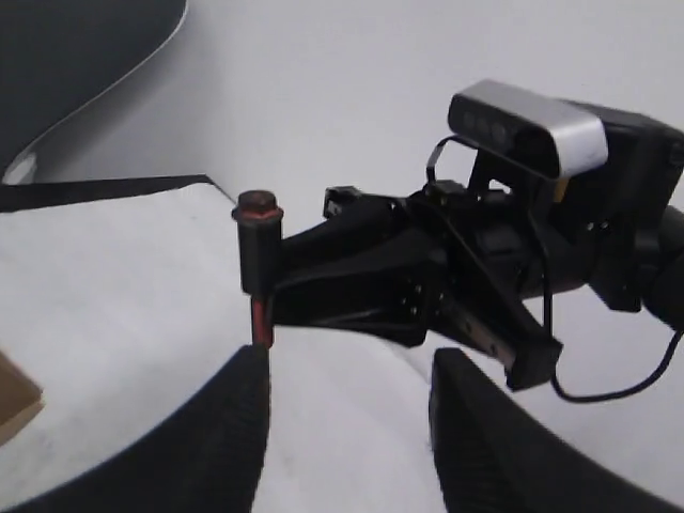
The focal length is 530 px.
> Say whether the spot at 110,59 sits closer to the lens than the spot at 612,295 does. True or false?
False
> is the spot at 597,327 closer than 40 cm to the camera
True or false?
False
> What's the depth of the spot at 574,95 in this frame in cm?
Around 66.0 cm
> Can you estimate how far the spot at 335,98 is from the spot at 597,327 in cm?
Around 47.2 cm
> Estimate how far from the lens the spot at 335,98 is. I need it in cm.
Around 76.5 cm
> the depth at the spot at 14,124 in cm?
Around 77.7 cm
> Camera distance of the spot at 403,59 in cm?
Around 71.9 cm
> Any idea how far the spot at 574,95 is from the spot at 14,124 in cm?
Around 77.5 cm
